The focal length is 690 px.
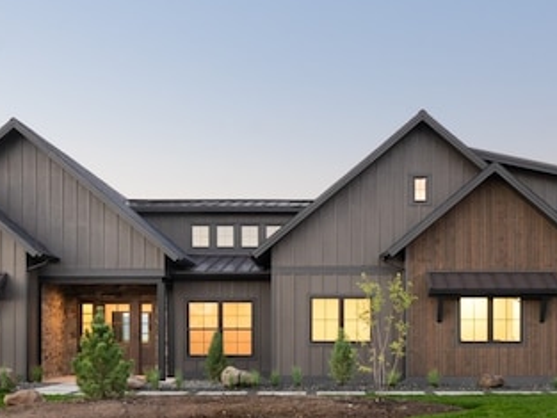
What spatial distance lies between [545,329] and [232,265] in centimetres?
983

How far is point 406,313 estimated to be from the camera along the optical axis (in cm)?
1991

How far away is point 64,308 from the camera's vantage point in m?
23.7

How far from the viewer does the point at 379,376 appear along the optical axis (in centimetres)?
1956

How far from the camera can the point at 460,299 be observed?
65.0ft

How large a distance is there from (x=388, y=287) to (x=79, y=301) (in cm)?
1088

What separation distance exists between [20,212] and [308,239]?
9303 mm

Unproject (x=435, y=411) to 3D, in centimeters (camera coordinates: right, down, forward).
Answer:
(310, 402, 1349)

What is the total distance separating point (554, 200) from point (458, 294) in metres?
5.67

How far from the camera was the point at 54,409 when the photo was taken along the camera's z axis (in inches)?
559

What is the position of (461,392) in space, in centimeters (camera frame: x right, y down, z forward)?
(484, 484, 1801)

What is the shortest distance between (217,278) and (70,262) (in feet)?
15.4

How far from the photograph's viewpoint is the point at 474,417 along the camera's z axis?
39.9 ft

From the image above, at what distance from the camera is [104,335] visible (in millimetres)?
15675

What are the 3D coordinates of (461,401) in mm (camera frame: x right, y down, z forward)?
(4011, 4212, 14932)

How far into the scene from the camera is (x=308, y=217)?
2063cm

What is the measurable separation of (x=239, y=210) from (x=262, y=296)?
4.64 meters

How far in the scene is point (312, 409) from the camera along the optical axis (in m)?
13.6
